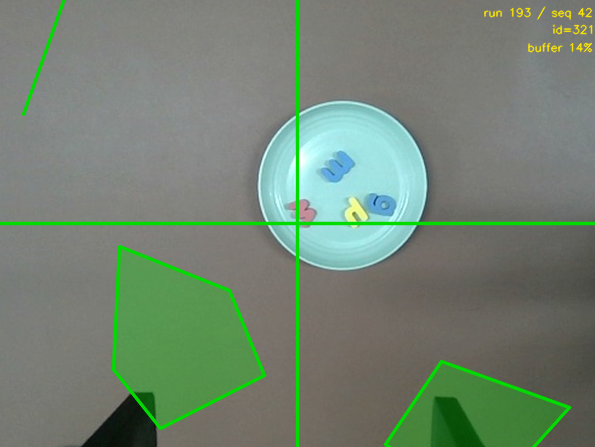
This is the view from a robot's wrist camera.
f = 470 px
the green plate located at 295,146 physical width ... 20.0 cm
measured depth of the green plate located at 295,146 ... 56.7 cm
